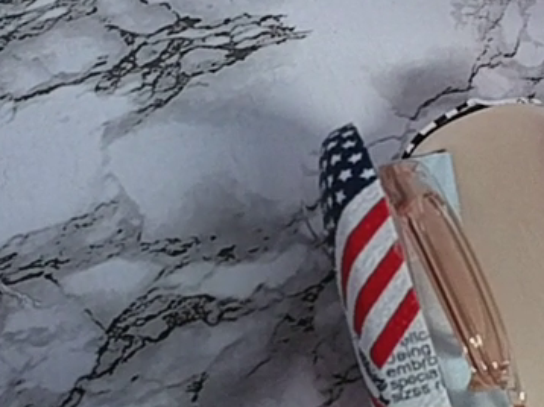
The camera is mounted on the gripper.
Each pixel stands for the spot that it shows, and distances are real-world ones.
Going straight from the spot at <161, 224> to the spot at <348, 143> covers 0.056 metres.
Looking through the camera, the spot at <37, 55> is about 0.131 metres away.
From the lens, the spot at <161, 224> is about 0.132 metres away.
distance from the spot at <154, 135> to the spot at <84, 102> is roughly 0.022 metres
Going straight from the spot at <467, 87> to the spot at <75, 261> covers 0.151 metres.
